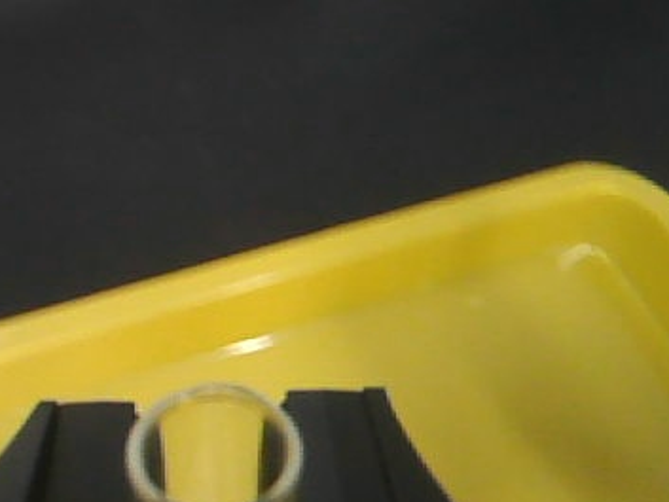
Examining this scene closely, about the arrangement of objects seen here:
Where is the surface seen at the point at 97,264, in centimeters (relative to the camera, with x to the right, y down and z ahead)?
(-10.1, 0.6, 39.1)

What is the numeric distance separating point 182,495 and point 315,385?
0.901 feet

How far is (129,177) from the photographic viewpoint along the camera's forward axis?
420 millimetres

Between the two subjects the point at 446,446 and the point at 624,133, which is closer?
the point at 446,446

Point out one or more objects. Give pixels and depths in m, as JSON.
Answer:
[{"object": "yellow tray", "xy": [533, 385], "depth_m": 0.399}]

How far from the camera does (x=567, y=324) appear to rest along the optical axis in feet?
1.38

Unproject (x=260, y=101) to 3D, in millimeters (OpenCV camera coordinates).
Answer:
(-36, -74, 463)

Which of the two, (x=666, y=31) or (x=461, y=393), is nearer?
(x=461, y=393)

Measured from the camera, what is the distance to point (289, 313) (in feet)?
1.25

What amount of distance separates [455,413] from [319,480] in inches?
11.71

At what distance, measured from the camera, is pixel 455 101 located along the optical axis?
0.49m

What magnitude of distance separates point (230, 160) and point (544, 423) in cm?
17.8

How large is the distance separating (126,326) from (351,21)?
243 millimetres

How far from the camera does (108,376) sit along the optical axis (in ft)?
1.17

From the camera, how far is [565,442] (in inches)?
15.22

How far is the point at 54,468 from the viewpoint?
0.10 meters

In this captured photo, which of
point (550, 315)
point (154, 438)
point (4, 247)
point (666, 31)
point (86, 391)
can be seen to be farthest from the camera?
point (666, 31)

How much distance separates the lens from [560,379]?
0.40 meters
